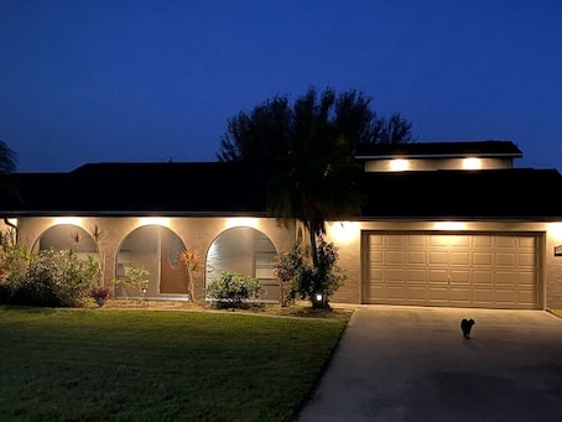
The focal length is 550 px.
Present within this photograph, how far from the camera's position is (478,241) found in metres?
14.7

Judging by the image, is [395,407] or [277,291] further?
[277,291]

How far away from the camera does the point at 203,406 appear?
5912mm

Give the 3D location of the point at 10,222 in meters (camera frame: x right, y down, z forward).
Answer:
(-8.01, 0.34, 16.37)

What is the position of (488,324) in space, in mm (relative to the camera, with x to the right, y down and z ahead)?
(4614, 2537, 12009)

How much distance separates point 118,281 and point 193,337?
6.15 metres

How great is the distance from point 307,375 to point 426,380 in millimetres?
1608

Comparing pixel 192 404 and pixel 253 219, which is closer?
pixel 192 404

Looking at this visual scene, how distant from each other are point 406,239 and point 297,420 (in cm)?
1013

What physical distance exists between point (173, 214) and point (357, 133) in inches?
884

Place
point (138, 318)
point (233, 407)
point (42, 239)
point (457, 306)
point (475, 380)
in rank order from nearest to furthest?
1. point (233, 407)
2. point (475, 380)
3. point (138, 318)
4. point (457, 306)
5. point (42, 239)

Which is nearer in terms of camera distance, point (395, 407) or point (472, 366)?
point (395, 407)

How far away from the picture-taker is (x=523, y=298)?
47.4 ft

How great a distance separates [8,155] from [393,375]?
13.1m

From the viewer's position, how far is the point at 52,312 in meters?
13.1

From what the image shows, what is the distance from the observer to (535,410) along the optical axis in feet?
19.6

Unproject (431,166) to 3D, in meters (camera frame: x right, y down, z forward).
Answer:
(5.42, -1.59, 19.68)

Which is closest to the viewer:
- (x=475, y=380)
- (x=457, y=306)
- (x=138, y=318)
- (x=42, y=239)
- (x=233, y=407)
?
(x=233, y=407)

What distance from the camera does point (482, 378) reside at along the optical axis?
24.4 feet

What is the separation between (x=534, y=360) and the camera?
848 centimetres

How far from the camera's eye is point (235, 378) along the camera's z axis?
23.5 feet

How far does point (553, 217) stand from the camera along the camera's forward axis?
13692 millimetres

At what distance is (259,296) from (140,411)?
9836mm
